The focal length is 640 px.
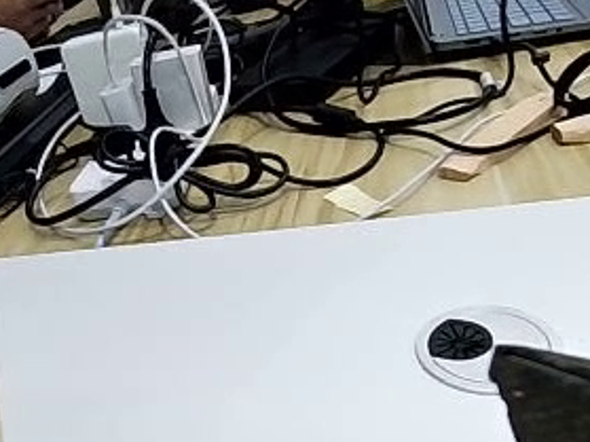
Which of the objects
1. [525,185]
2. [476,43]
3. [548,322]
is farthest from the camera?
[476,43]

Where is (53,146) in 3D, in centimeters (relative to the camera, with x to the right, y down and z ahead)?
(-22.7, -7.1, 59.5)

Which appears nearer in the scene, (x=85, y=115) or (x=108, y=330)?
(x=108, y=330)

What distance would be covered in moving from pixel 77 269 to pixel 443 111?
313 mm

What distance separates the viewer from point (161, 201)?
44.3cm

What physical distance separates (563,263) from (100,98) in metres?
0.38

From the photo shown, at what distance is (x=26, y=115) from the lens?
26.44 inches

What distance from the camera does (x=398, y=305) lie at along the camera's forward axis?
12.88 inches

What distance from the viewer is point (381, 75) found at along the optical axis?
647mm

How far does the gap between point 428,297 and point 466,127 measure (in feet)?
0.72

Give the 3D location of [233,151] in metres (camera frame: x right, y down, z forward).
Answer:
(-0.046, -0.050, 0.480)

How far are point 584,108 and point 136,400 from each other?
1.224 ft

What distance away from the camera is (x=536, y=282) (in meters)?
0.33

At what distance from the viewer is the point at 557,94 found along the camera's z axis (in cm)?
51.1

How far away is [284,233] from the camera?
40.8 cm

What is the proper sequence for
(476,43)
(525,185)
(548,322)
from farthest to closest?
(476,43) → (525,185) → (548,322)

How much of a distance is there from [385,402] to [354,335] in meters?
0.05

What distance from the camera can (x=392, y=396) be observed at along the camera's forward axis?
0.896 feet

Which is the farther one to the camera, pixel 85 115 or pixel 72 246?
pixel 85 115

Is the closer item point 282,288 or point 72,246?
point 282,288

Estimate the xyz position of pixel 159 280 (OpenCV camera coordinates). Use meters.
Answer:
(-0.082, 0.035, 0.383)

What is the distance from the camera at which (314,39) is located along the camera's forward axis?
0.73 metres

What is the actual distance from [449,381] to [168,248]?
0.686 ft
